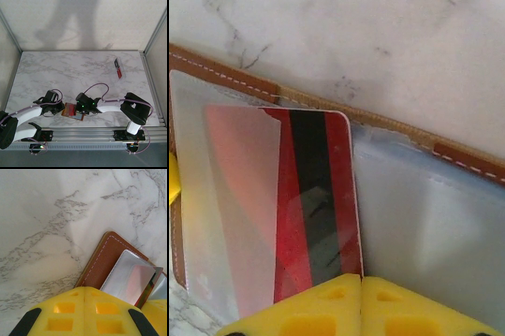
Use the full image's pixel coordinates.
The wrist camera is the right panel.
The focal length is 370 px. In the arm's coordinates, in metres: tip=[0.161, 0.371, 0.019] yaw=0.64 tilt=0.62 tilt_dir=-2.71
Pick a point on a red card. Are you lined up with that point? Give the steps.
Red card: at (312, 198)
Where the gripper would land if lowered straight down: (380, 278)
Error right in the image ≈ -0.013 m
Error up in the image ≈ 0.024 m
Image right, in the arm's axes = (cos(yaw), sin(yaw)) = (cos(0.64), sin(0.64)) = (0.802, 0.597)
Image up, in the arm's axes = (-sin(yaw), cos(yaw)) = (-0.597, 0.802)
Move = error right · image right + error up · image up = -0.013 · (0.802, 0.597) + 0.024 · (-0.597, 0.802) = (-0.025, 0.011) m
Target = tip + move = (0.161, 0.371) + (-0.025, 0.011) = (0.136, 0.382) m
Distance to move = √((-0.025)² + 0.011²) = 0.027 m
Lined up (within 0.02 m)? 0.027 ≥ 0.02, so no
